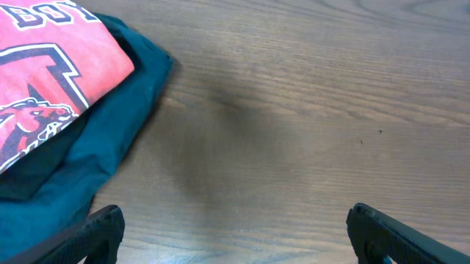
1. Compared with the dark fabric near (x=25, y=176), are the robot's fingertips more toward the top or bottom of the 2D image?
bottom
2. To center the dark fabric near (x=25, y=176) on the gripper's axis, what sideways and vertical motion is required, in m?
0.187 m left; 0.055 m down
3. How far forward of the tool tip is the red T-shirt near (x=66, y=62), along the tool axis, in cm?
12.7 cm
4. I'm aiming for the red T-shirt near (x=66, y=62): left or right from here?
left
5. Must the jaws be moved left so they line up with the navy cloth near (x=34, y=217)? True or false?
true
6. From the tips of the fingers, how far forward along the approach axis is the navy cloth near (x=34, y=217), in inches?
3.2 in
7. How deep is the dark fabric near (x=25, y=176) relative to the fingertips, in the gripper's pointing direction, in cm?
9.9 cm
